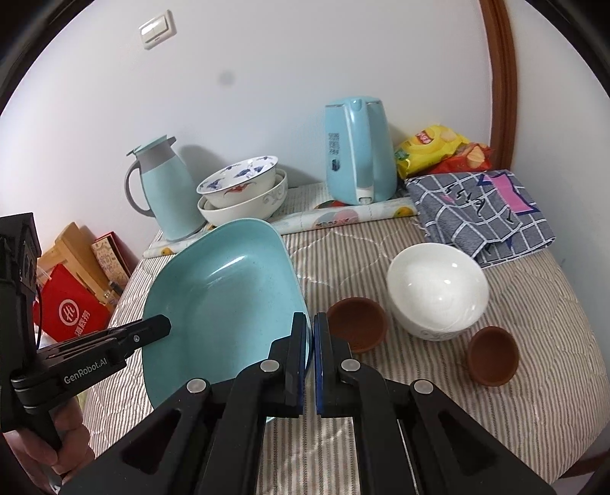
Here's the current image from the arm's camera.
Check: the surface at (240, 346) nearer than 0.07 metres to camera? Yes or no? No.
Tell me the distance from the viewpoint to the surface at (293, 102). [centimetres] ~43.2 centimetres.
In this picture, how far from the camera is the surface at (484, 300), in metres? ~0.198 metres.
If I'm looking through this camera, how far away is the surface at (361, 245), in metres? ~0.373 metres.
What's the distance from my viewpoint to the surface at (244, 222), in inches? ~6.5 inches.
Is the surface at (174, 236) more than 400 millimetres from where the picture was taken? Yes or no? Yes.
